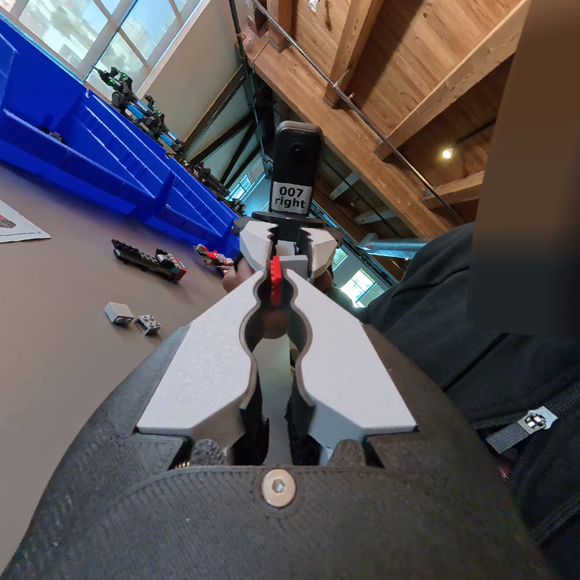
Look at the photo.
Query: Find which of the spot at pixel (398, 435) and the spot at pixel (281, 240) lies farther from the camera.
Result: The spot at pixel (281, 240).
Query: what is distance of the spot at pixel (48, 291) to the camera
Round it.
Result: Roughly 19 centimeters.
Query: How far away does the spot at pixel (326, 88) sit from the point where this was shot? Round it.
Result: Roughly 454 centimeters.
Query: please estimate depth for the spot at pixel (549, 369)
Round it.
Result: Roughly 22 centimeters.
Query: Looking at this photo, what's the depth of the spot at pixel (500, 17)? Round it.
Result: Roughly 244 centimeters.
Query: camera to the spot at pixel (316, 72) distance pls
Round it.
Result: Roughly 473 centimeters.
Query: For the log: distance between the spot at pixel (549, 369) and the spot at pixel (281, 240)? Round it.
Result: Roughly 24 centimeters.
